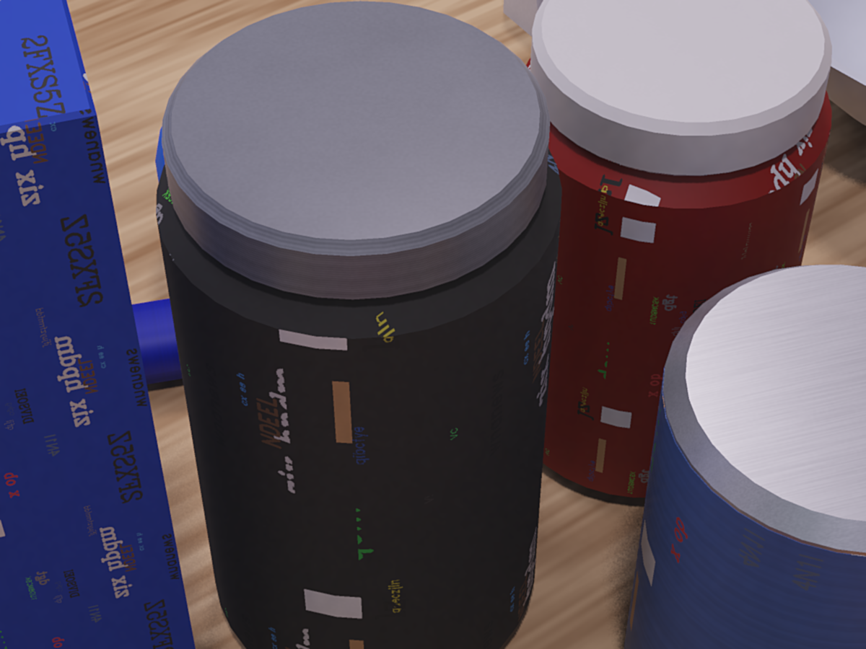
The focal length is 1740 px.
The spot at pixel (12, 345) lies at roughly 28.6 centimetres from the camera.
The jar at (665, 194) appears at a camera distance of 37.3 centimetres.
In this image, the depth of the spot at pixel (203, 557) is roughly 44.2 centimetres.
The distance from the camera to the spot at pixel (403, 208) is 31.1 centimetres.
